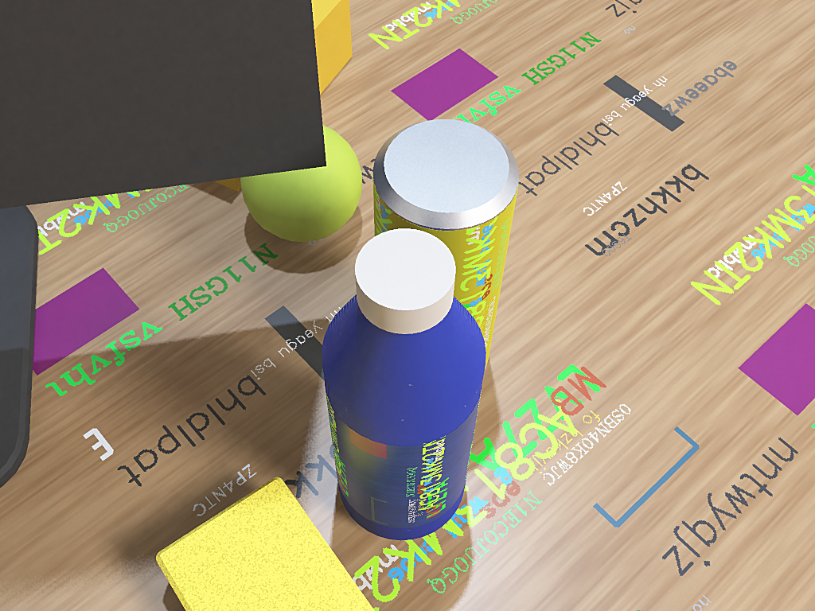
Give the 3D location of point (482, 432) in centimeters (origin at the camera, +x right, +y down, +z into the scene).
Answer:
(3.4, 5.8, 41.5)

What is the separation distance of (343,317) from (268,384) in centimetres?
14.1

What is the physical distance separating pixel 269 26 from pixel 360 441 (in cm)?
14.7

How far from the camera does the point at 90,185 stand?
36.1 centimetres

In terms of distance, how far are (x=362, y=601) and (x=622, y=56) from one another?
1.217ft

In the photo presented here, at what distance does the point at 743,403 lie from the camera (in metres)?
0.42

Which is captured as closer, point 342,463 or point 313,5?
point 342,463

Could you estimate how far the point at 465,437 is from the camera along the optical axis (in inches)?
12.89

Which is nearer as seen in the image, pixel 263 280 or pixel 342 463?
pixel 342 463

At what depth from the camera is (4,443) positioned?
1.306 feet

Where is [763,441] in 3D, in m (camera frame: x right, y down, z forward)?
(0.163, 0.062, 0.414)

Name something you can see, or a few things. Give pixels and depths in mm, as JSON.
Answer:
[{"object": "bottle", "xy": [403, 387], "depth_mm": 287}]

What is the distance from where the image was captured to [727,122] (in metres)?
0.53

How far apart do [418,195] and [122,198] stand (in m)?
0.23

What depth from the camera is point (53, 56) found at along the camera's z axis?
0.31 meters

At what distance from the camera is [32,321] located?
43.8cm

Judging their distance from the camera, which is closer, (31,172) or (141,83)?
(141,83)

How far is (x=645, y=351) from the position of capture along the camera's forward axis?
440mm
